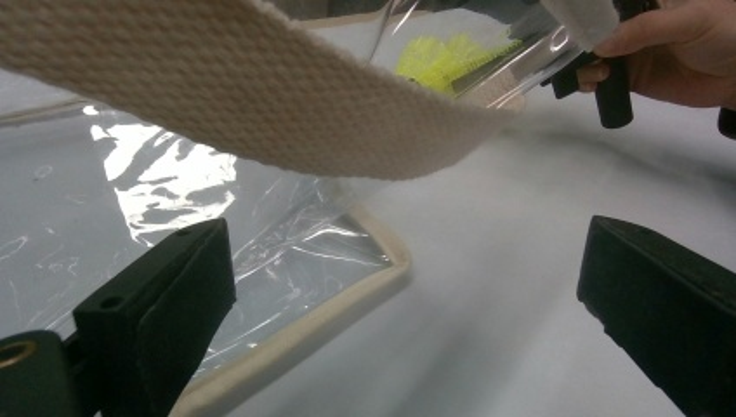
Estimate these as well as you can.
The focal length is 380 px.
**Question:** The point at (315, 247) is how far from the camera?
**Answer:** approximately 0.192 meters

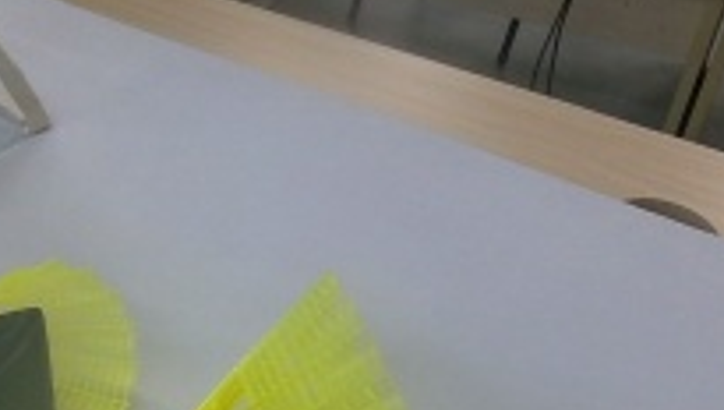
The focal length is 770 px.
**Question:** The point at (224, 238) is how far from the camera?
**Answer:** approximately 0.301 meters

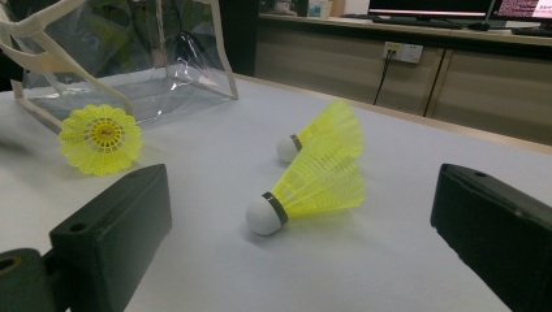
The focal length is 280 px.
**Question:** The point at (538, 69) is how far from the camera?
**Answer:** approximately 1.110 meters

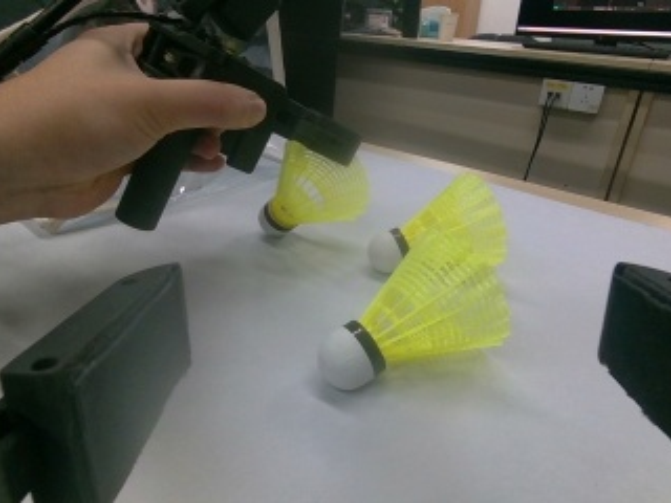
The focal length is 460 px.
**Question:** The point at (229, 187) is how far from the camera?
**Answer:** approximately 0.419 meters

